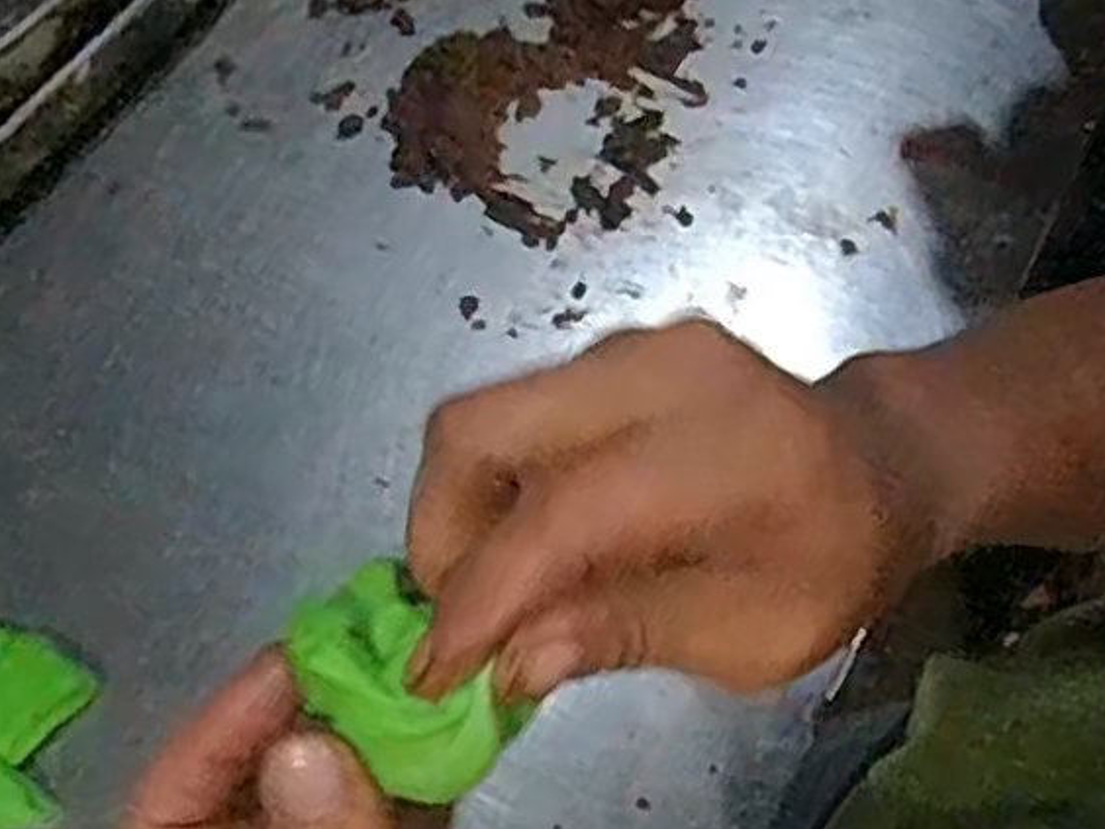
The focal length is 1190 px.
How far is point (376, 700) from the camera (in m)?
0.216
